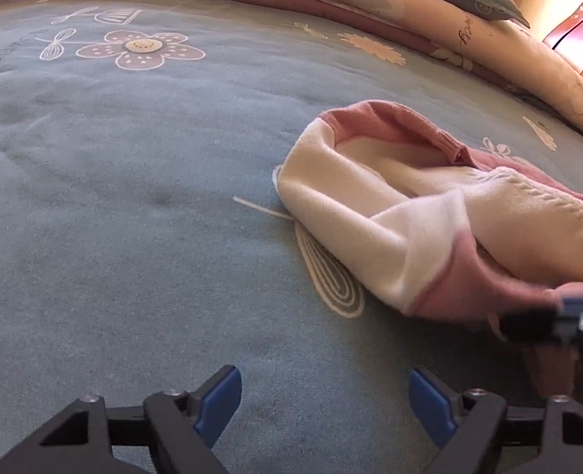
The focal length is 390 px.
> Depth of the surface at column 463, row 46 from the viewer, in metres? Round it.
I'd say 0.81 m.
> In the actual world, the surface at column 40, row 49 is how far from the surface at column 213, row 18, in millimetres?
roughly 324 mm
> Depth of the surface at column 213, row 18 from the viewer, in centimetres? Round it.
Somewhere near 62 cm.
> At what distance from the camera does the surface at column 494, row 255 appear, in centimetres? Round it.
Approximately 27 cm.
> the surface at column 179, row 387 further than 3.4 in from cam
Yep
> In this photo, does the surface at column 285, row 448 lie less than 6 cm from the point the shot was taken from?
Nope
